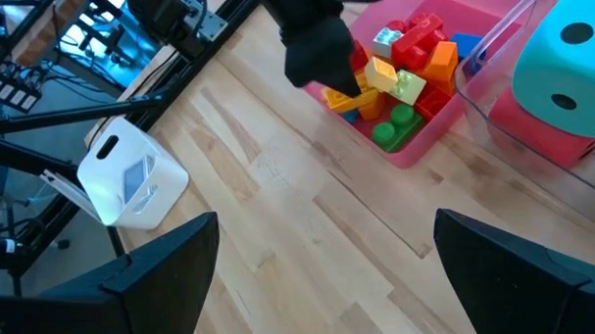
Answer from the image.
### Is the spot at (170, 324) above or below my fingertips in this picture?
In the picture, the spot at (170, 324) is below the fingertips.

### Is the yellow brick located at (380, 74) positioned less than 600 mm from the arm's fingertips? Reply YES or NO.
YES

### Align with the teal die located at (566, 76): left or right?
Confirmed: right.

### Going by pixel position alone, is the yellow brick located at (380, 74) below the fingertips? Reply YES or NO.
NO.

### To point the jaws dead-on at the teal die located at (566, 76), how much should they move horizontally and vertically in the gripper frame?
Move 0.165 m to the right and 0.044 m up.

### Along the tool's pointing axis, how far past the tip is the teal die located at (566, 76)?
Around 0.126 m to go.

